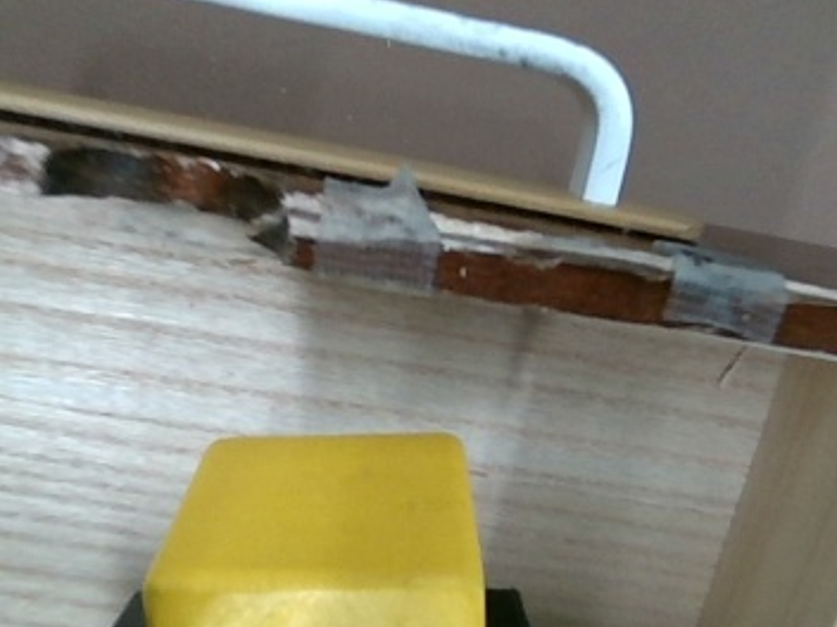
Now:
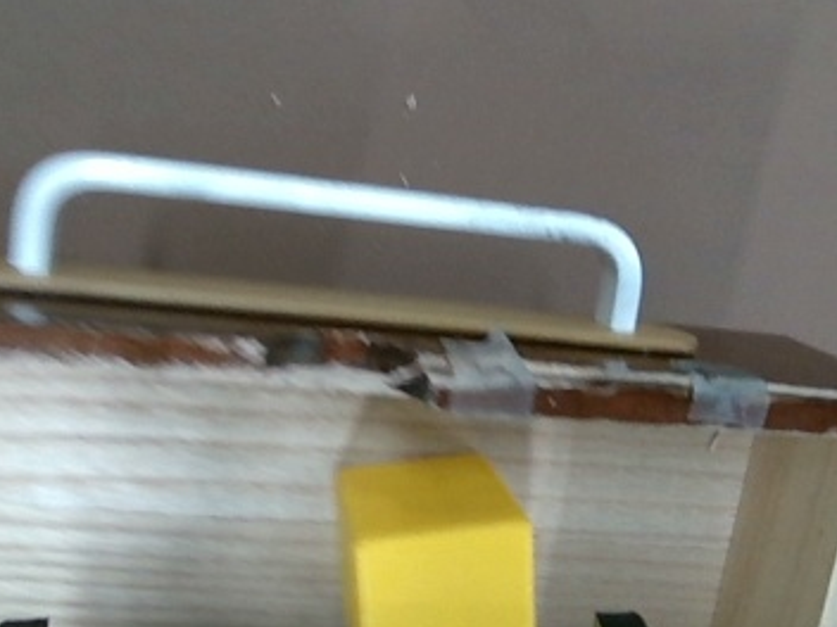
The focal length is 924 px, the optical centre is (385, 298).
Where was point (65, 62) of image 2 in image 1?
out of view
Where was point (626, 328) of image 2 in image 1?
[605, 200]
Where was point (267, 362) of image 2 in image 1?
[54, 178]
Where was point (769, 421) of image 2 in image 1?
[783, 332]
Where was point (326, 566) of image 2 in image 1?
hidden
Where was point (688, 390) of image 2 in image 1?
[666, 276]
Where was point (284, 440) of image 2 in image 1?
[161, 319]
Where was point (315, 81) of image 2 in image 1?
out of view
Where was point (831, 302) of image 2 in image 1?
out of view
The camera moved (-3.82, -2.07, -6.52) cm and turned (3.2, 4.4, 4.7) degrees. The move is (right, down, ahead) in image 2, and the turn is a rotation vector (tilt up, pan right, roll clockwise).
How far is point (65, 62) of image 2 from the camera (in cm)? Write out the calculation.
Same point in image 1: out of view, so can't triangulate
Depth ≈ 35.5 cm
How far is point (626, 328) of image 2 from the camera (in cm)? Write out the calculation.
Same point in image 1: (605, 200)
Lens distortion: small
Without the rotation = (605, 200) rotated by (-3.2, -4.4, -4.7) degrees = (524, 239)
Disparity in x = 524 − 626 = -102 px
Pixels from centre = 524 − 385 = 139 px
Depth = (focal length × move right − pixels from centre × move ahead) ÷ disparity = (924 × (-3.82) − 139 × (-6.52)) ÷ (-102) = (-3529.68 − (-906.28)) ÷ (-102) = -2623.4 ÷ (-102) = 25.7 cm
